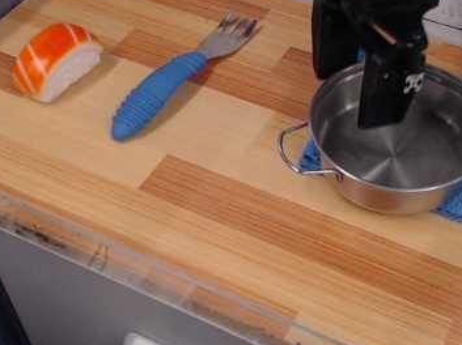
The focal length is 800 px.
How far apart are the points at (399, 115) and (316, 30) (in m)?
0.07
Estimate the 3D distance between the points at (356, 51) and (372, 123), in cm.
6.8
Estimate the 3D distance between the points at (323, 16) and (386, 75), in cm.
6.8
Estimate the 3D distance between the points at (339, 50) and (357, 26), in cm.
4.0
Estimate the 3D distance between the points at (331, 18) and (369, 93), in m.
0.06
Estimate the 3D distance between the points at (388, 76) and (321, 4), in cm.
7.2
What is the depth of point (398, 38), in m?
0.39
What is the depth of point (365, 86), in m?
0.42
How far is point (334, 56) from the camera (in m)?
0.48
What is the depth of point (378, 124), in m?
0.44
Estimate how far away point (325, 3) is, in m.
0.46
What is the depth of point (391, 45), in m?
0.41
